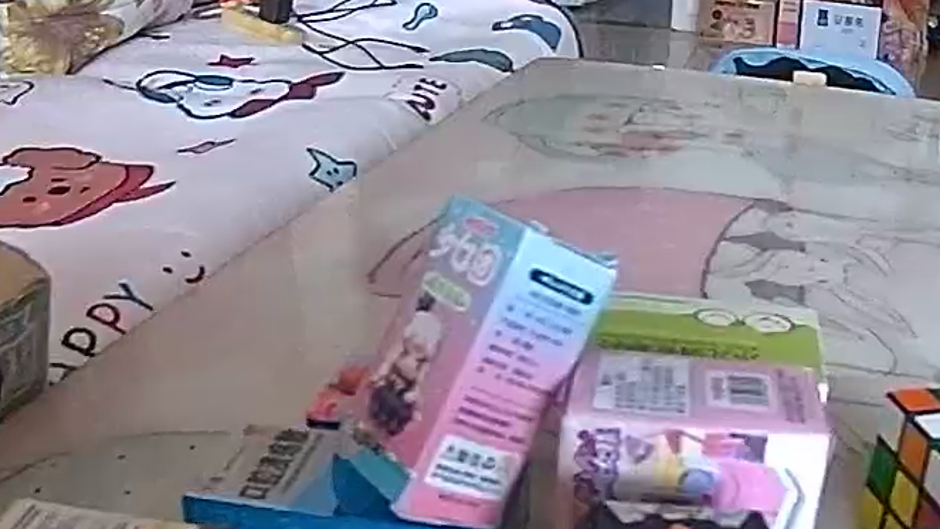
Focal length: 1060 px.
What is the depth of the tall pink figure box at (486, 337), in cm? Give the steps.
Real size: about 7.9 cm
Edge pixels: (401, 518), (538, 228)
Size in pixels = sqrt((538 - 401)^2 + (518 - 228)^2) = 321 px
Depth = focal length * real size / size in pixels = 1060 * 7.9 / 321 = 26.1 cm
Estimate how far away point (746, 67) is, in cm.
106.6
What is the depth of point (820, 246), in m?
0.555
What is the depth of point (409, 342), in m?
0.265
